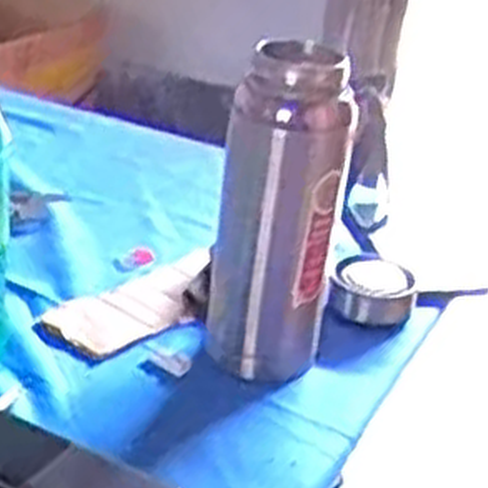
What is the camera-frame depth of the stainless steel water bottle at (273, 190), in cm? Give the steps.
Edges: (307, 40), (247, 380)
Actual size across the view ≈ 23.3 cm
Apparent size = √((307 − 247)² + (380 − 40)²) = 345 px
Focal length ≈ 1100 px
Distance from the camera = focal length × actual size / apparent size = 1100 × 23.3 / 345 = 74.3 cm
